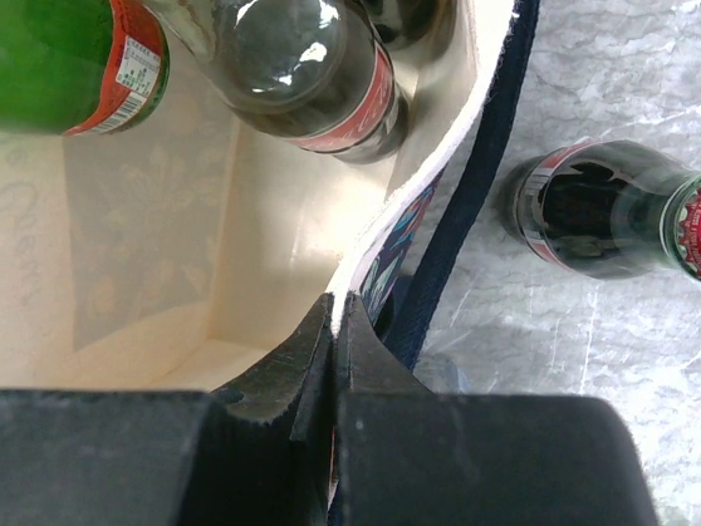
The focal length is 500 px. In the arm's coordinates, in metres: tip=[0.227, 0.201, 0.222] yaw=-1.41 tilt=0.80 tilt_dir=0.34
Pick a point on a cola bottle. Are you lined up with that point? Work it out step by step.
Cola bottle: pixel (290, 53)
Spot straight below the gripper: (408, 244)
Gap right in the image ≈ -0.016 m
Gap up in the image ≈ 0.078 m
Image right, in the arm's axes = (cos(yaw), sin(yaw)) = (cos(-1.41), sin(-1.41)) = (0.160, -0.987)
Image up, in the arm's axes = (-sin(yaw), cos(yaw)) = (0.987, 0.160)
Move = gap right · image right + gap up · image up = -0.016 · (0.160, -0.987) + 0.078 · (0.987, 0.160) = (0.074, 0.028) m
New position = tip + move = (0.227, 0.201) + (0.074, 0.028) = (0.301, 0.229) m
Distance to move = √(0.074² + 0.028²) = 0.079 m
Lined up (within 0.02 m)? 0.079 ≥ 0.02, so no
